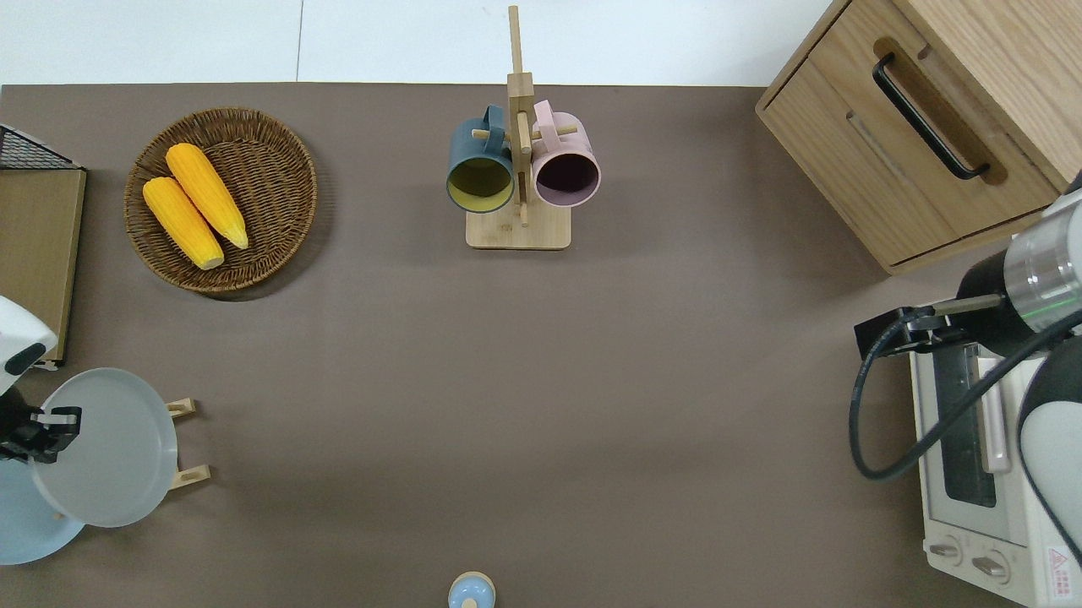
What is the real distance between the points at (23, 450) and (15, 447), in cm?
2.1
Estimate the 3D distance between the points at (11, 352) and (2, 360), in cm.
0.8
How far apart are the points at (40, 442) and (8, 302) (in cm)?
17.3
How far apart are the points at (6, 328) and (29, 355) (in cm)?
2.8
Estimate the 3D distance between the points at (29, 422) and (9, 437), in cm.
2.1
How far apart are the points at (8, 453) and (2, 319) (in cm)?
17.9
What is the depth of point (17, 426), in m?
0.515
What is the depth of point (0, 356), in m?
0.465
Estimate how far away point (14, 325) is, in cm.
48.2
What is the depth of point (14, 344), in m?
0.474
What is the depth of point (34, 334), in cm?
48.5
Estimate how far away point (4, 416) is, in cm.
49.6
